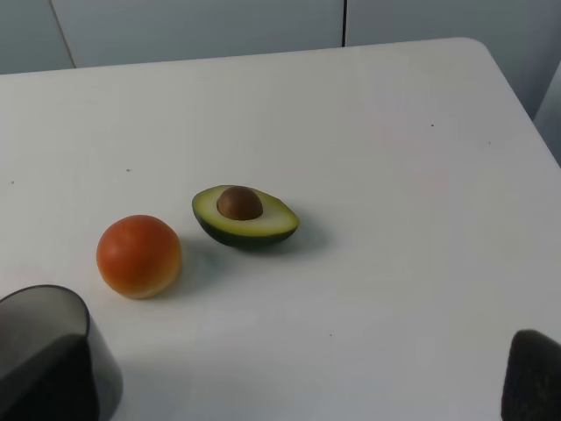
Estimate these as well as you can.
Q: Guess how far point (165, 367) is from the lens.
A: 39.2 cm
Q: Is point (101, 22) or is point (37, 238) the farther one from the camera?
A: Point (101, 22)
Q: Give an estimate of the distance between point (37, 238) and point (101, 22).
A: 42.7 cm
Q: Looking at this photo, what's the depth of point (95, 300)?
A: 42.8 cm
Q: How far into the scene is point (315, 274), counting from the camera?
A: 44.3 cm
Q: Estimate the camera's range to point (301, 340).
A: 40.5 cm
